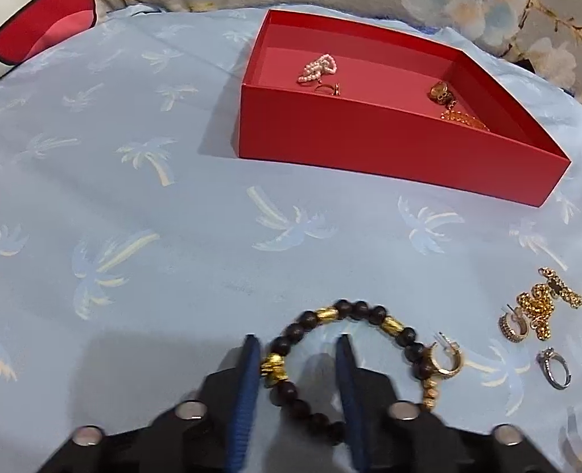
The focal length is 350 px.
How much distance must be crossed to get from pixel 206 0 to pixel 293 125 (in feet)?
1.404

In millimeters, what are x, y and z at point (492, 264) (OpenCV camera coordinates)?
(116, 15, 178)

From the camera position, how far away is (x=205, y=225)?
168mm

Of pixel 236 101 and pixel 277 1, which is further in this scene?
pixel 277 1

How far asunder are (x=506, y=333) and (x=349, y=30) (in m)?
0.352

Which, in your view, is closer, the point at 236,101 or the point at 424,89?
the point at 236,101

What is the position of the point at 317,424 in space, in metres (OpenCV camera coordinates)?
(0.009, 0.064, 0.108)

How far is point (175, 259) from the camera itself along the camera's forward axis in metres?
0.151

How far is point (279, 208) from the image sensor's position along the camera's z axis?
18.4cm

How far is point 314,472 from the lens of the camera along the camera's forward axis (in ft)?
0.319

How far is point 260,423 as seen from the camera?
10.8cm

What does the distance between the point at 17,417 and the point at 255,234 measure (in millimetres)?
136

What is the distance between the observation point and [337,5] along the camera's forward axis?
0.460 metres

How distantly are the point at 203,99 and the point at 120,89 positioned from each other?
8.5 centimetres

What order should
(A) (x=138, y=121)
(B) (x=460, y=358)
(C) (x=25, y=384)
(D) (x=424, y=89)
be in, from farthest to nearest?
(D) (x=424, y=89) → (A) (x=138, y=121) → (B) (x=460, y=358) → (C) (x=25, y=384)

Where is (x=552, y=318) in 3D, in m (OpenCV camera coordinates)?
(0.149, 0.045, 0.155)

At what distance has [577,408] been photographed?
11.6 cm

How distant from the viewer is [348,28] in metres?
0.347

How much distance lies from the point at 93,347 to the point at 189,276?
0.169 ft

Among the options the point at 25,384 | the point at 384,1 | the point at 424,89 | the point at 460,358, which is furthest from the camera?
the point at 384,1

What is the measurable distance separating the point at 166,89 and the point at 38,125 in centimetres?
11.5

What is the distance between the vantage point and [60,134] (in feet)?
0.694

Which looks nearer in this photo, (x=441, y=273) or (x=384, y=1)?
(x=441, y=273)
